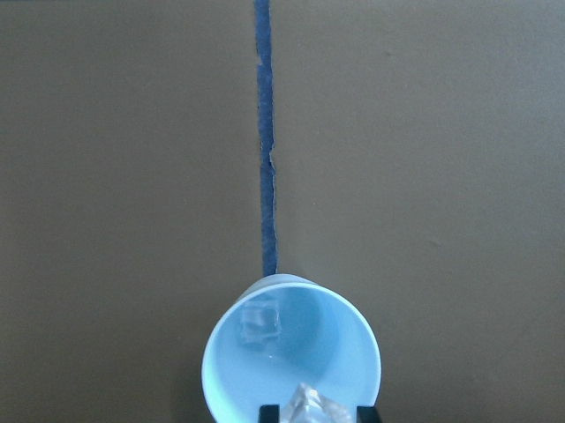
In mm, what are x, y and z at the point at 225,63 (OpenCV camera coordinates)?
(-36, -91, 252)

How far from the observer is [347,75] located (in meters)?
0.257

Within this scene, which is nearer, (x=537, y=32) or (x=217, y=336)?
(x=217, y=336)

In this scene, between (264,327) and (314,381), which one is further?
(264,327)

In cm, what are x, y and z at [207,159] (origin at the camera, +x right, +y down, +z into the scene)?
(-4.7, -3.1, 25.3)

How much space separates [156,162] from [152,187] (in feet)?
0.051

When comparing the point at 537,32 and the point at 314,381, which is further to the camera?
the point at 537,32

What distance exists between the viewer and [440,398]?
264 millimetres

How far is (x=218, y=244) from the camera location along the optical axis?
254mm

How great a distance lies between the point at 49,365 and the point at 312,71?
244mm

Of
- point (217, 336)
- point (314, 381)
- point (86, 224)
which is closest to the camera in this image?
point (217, 336)

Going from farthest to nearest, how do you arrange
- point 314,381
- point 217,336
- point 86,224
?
point 86,224
point 314,381
point 217,336

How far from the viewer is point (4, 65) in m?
0.245

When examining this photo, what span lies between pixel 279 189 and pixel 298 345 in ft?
0.318

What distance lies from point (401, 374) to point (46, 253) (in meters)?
0.235

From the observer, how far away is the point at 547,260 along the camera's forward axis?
26.7 centimetres

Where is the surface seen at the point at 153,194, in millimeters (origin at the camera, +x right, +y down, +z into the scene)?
(-80, -10, 252)

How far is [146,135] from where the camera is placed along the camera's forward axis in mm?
251

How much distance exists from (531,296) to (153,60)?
11.21 inches

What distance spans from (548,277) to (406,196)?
0.109 m

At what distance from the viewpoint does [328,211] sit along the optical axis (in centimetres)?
25.8

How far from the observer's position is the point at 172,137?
0.252 metres

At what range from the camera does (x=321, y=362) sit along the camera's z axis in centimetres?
23.5
